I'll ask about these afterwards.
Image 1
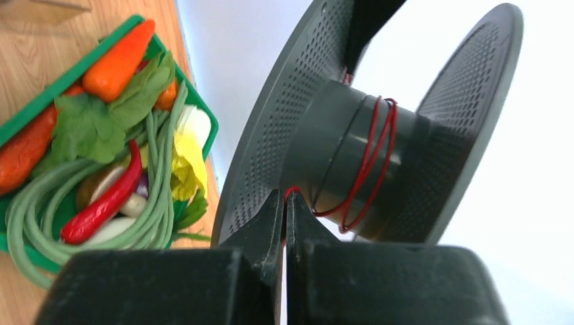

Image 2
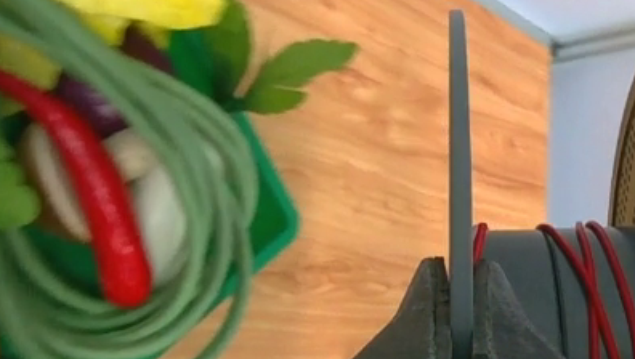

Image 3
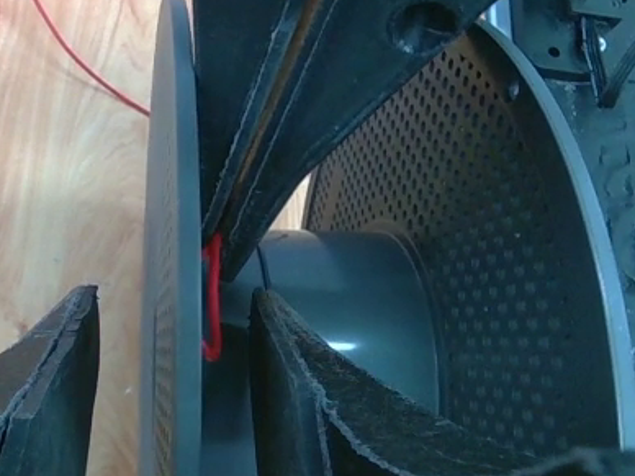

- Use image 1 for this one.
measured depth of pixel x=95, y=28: 44.9 centimeters
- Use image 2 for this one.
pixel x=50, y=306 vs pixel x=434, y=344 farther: pixel x=50, y=306
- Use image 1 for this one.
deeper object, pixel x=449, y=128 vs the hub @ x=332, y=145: the hub @ x=332, y=145
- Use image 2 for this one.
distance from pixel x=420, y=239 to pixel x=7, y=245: 39.4 centimeters
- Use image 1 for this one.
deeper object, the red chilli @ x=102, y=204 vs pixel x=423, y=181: the red chilli @ x=102, y=204
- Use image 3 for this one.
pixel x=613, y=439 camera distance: 12.5 centimeters
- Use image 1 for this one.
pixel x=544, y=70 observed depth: 48.3 centimeters
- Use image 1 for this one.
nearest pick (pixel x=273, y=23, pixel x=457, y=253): pixel x=457, y=253
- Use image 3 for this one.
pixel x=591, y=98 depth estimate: 38.2 centimeters
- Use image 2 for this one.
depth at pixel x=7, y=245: 41.8 centimeters
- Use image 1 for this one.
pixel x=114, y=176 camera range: 36.0 centimeters
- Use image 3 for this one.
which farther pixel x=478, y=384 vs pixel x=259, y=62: pixel x=478, y=384
